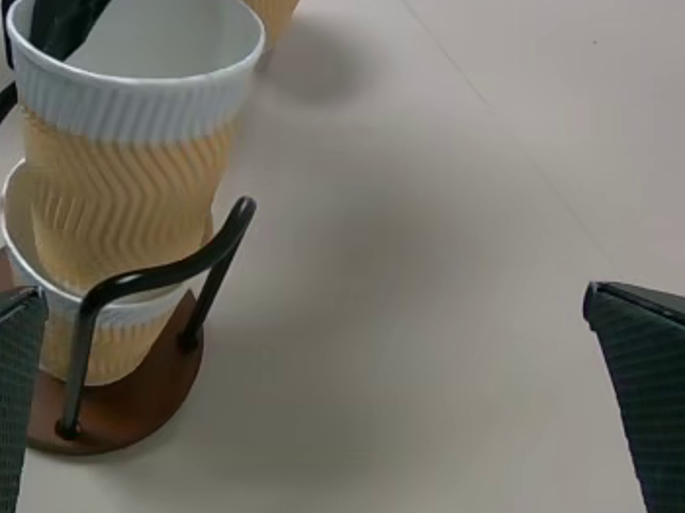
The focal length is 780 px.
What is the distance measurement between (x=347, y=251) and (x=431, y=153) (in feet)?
0.346

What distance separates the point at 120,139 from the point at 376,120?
302 mm

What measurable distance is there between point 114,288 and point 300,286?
0.611 feet

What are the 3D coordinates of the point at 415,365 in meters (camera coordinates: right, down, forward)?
(0.035, 0.054, 0.395)

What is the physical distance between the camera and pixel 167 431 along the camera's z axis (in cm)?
32.7

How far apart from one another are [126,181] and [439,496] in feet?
0.739

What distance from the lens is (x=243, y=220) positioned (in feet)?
0.761

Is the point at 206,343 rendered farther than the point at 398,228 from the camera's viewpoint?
No

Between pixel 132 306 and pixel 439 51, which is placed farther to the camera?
pixel 439 51

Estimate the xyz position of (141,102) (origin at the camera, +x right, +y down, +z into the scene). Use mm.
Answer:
(-50, -38, 187)

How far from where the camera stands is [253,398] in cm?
35.1

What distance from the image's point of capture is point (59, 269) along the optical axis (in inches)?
9.52

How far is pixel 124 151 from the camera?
200 mm

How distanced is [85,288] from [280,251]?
163mm

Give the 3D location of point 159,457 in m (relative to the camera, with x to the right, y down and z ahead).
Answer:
(-0.077, 0.085, 0.321)

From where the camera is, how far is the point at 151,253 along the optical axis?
23.9 cm

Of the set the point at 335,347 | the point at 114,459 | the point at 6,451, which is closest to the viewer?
the point at 6,451

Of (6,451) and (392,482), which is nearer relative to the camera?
(6,451)

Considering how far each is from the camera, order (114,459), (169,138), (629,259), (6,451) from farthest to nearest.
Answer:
(629,259), (114,459), (169,138), (6,451)

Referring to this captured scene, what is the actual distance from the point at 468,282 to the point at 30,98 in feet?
0.963

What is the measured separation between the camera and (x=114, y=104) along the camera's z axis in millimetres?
186

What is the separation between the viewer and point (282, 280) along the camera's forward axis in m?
0.390

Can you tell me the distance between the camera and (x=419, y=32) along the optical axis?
549mm
